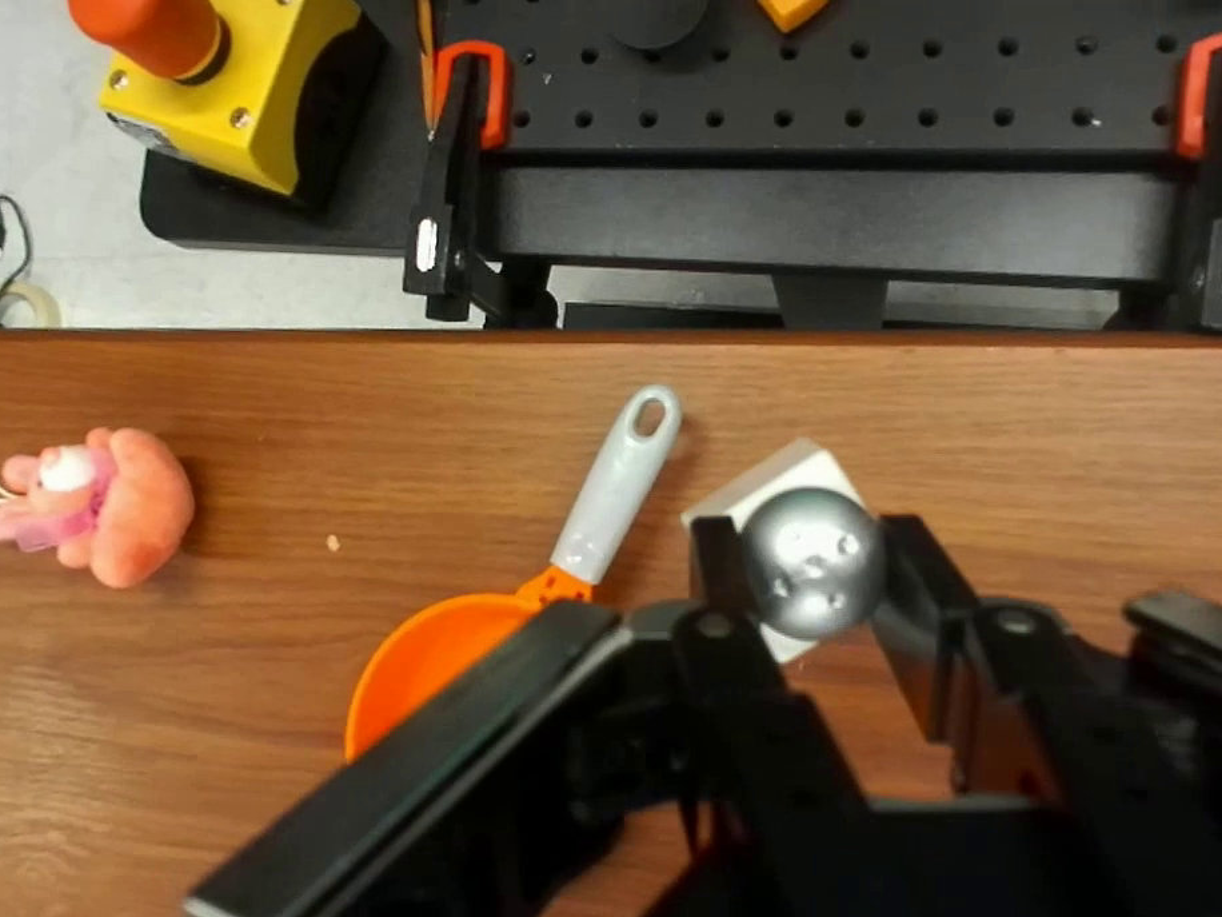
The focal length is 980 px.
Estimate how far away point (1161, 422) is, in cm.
29.4
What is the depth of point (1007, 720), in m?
0.102
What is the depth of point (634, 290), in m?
1.048
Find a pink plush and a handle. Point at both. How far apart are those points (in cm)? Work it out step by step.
Pink plush: pixel (103, 509), depth: about 33.7 cm
Handle: pixel (630, 458), depth: about 29.7 cm
Difference across the image: about 18.3 cm
Depth difference = 33.7 - 29.7 = 4.0 cm
Straight-line distance = sqrt(difference across the image^2 + depth difference^2) = sqrt(18.3^2 + 4.0^2) = 18.7 cm
